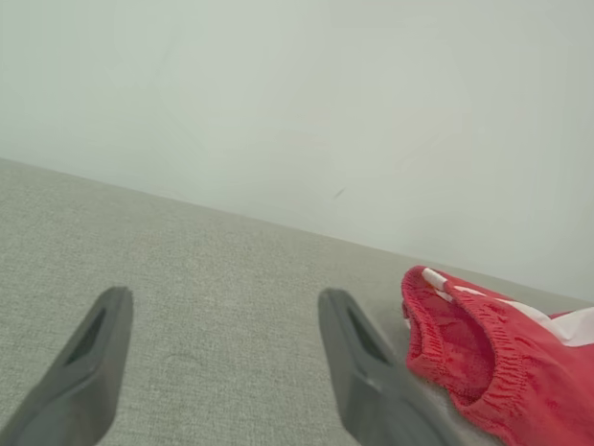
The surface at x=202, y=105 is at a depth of 613 millimetres.
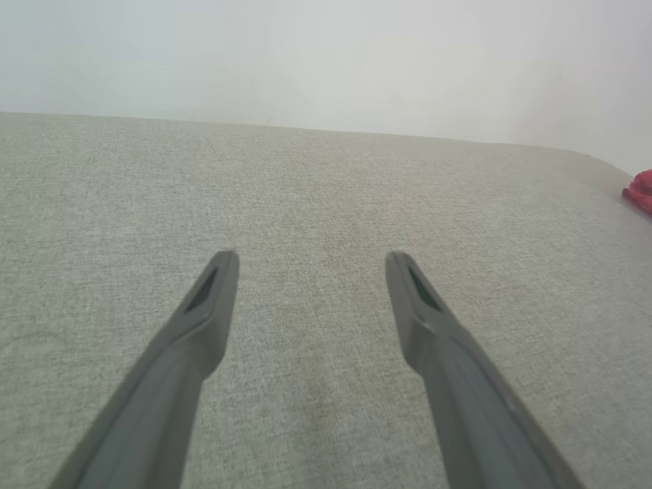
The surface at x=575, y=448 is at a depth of 155 millimetres.
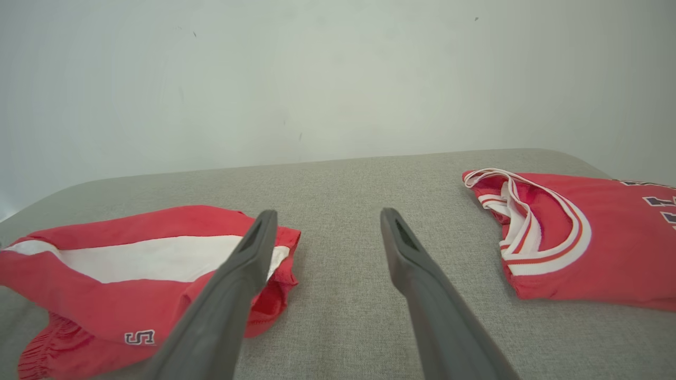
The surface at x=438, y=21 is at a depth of 494 millimetres.
